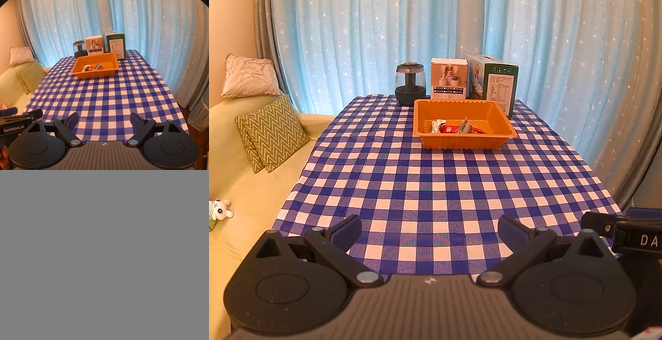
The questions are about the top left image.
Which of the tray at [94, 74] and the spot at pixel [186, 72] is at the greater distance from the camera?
the spot at pixel [186, 72]
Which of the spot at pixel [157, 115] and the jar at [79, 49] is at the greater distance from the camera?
the jar at [79, 49]
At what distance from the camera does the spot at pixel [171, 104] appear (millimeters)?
348 millimeters
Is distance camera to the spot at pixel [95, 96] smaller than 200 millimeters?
no
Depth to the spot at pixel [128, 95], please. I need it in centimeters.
43.1 centimeters
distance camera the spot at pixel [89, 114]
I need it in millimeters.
380 millimeters
